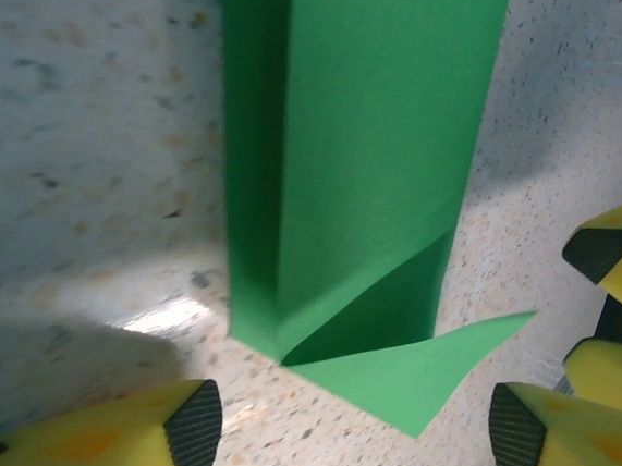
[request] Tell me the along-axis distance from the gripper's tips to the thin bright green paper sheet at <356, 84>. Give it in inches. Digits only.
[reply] 1.4
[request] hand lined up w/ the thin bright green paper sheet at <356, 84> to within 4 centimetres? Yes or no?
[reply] no
